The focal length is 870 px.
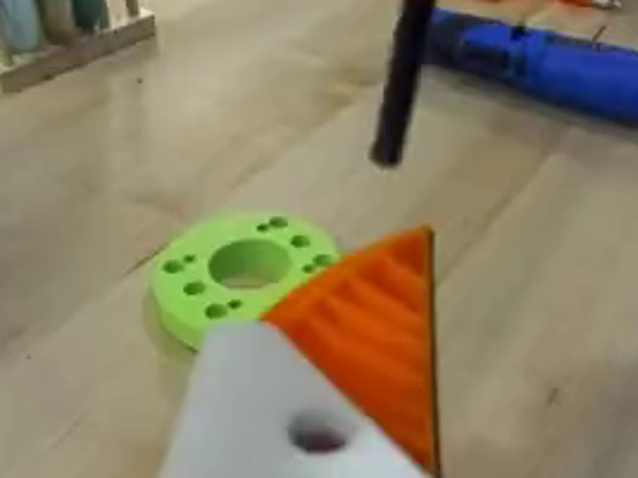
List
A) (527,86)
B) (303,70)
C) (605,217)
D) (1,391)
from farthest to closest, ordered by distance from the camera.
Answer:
(303,70)
(527,86)
(605,217)
(1,391)

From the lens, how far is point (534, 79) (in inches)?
22.08

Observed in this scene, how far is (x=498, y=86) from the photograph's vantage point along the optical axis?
23.49 inches

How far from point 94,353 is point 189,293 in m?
0.048

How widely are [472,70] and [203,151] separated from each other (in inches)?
7.65

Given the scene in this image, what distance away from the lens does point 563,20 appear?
68.6cm

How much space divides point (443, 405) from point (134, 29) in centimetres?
40.0

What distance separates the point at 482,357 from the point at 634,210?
0.153m

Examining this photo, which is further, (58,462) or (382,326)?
(58,462)

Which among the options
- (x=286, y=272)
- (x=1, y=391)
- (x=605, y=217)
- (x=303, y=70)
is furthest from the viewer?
(x=303, y=70)

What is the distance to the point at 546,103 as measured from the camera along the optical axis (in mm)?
575

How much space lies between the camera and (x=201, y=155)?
0.530 m

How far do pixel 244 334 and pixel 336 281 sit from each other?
25mm

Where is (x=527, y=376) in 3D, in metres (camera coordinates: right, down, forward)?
(0.094, 0.062, 0.382)

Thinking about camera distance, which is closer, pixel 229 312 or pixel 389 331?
pixel 389 331

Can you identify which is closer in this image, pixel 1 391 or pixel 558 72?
pixel 1 391

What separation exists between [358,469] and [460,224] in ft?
1.163

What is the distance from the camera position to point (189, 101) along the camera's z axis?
582 mm

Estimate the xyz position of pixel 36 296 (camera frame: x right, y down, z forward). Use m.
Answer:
(-0.132, 0.027, 0.434)

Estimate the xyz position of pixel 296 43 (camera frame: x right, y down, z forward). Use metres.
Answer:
(-0.016, -0.146, 0.651)

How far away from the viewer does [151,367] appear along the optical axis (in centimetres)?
39.5

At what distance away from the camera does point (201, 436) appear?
5.23 inches

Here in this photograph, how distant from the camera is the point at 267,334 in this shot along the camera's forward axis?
15.4 cm
